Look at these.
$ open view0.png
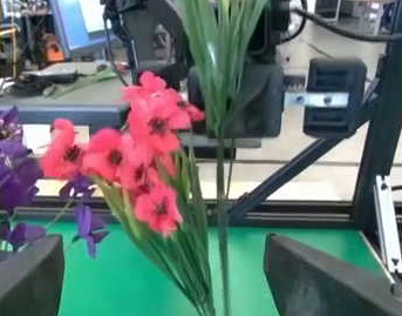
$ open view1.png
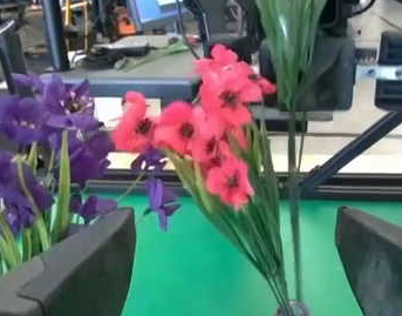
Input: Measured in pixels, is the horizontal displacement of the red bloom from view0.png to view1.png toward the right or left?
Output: Right.
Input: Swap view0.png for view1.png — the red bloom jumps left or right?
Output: Right.
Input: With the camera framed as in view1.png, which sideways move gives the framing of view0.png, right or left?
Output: Right.
